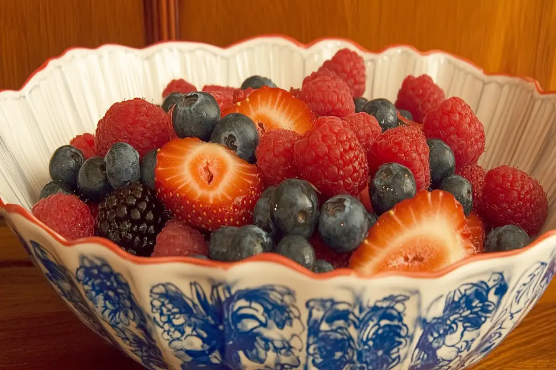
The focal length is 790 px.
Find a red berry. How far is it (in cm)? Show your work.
Location: (206, 184)
Opposite edges: (156, 161), (253, 206)
Size in the image = √((253 - 156)² + (206 - 161)²) = 107 px
Physical size ≈ 3.3 cm
Depth = focal length · physical size / size in the image = 790 · 3.3 / 107 = 24.4 cm
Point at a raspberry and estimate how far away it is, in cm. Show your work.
Location: (332, 158)
Opposite edges: (312, 129), (356, 194)
Size in the image = √((356 - 312)² + (194 - 129)²) = 78 px
Physical size ≈ 2.4 cm
Depth = focal length · physical size / size in the image = 790 · 2.4 / 78 = 24.3 cm
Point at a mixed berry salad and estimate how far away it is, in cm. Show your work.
Location: (293, 177)
Opposite edges: (52, 169), (542, 188)
Size in the image = √((542 - 52)² + (188 - 169)²) = 490 px
Physical size ≈ 15.5 cm
Depth = focal length · physical size / size in the image = 790 · 15.5 / 490 = 25.0 cm
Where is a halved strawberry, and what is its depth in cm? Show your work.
Location: (416, 236)
Opposite edges: (350, 261), (464, 218)
Size in the image = √((464 - 350)² + (261 - 218)²) = 122 px
Physical size ≈ 3.5 cm
Depth = focal length · physical size / size in the image = 790 · 3.5 / 122 = 22.7 cm
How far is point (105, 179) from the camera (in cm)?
26.0
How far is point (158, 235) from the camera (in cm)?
24.0
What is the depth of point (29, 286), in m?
0.299
